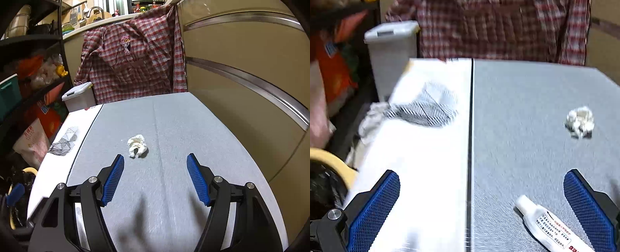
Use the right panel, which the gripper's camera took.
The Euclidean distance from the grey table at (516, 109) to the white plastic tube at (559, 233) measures 21 cm.
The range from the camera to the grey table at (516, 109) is 32 cm.
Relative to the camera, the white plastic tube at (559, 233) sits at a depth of 15 cm.
